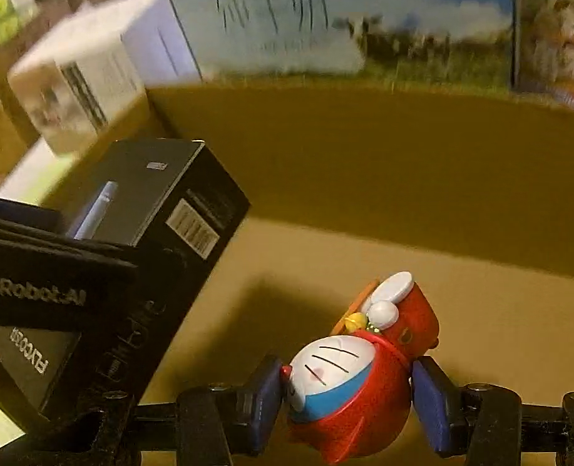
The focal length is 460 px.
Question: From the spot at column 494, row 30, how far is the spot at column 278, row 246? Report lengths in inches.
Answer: 9 inches or so.

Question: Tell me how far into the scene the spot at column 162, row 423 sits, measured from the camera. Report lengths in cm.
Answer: About 9 centimeters from the camera.

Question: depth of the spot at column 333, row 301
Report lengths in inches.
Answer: It's roughly 12 inches from the lens.

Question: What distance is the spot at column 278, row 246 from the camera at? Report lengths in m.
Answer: About 0.34 meters.

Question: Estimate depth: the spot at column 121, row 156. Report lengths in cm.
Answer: Close to 21 centimeters.

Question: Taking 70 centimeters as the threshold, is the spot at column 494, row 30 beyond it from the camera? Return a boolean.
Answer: false

